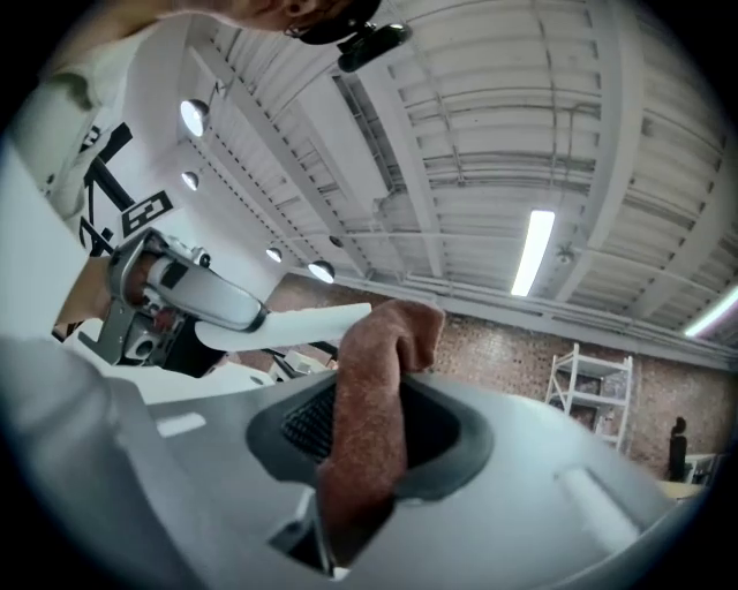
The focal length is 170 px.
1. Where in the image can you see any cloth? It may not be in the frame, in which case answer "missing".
[373, 403]
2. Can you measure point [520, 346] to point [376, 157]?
3.25 m.
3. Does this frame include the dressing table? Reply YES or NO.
NO.
